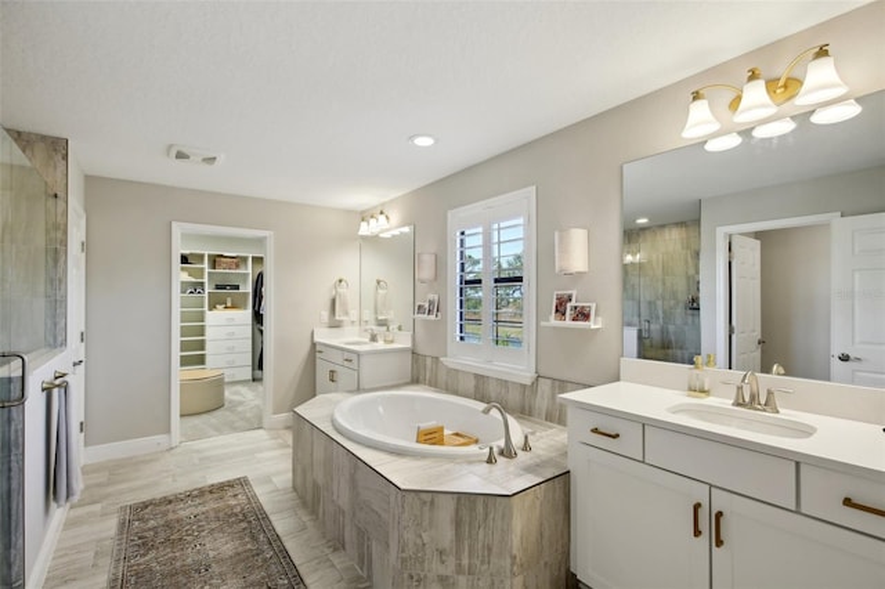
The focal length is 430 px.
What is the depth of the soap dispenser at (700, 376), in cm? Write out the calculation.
Endpoints: (699, 355), (699, 397)
Physical size: about 19.2 cm
Apparent size = 397 - 355 = 42 px
Depth = focal length * physical size / apparent size = 430 * 19.2 / 42 = 196.6 cm
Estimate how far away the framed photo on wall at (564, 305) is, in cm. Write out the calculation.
Endpoints: (563, 290), (563, 321)
Physical size: about 18.7 cm
Apparent size = 321 - 290 = 31 px
Depth = focal length * physical size / apparent size = 430 * 18.7 / 31 = 259.4 cm
